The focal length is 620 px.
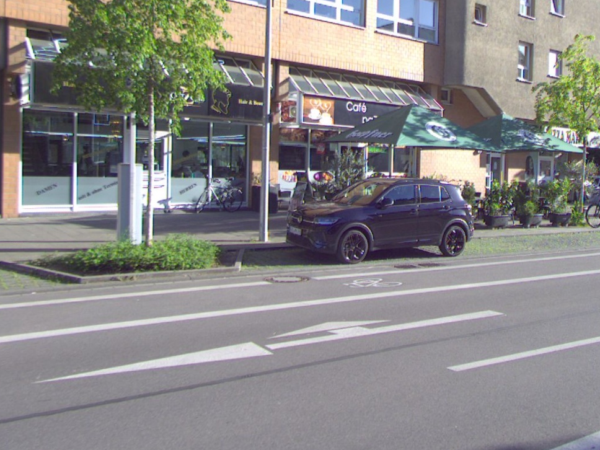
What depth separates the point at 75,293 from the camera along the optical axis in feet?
28.8

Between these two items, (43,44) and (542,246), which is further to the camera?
(43,44)

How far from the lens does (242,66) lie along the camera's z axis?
18952 mm

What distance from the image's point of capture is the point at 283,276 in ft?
33.4

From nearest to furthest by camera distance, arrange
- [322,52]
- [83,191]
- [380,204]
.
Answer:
[380,204] < [83,191] < [322,52]

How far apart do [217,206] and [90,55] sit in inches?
352

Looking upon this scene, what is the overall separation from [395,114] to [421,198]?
429 cm

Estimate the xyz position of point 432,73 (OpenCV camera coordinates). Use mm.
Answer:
(5214, -5676, 23333)

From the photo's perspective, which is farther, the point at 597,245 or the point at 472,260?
the point at 597,245

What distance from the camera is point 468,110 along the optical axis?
25714mm

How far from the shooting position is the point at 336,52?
20617 mm

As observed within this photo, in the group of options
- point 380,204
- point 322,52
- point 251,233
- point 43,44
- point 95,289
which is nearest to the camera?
point 95,289

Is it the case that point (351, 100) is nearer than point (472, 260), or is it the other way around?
point (472, 260)

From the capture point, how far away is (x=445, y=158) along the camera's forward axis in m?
25.2

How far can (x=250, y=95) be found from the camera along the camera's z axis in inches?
718

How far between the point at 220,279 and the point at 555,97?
554 inches

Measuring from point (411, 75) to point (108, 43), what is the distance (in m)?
14.6

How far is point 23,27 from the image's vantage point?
50.6 feet

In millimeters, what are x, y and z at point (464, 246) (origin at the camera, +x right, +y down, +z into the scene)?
(3731, 469, 13697)

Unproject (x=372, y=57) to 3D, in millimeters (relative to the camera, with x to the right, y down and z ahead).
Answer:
(2613, -5762, 21532)

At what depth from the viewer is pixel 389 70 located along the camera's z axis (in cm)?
2207

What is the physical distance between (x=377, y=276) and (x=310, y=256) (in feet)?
7.20

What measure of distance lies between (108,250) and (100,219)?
236 inches
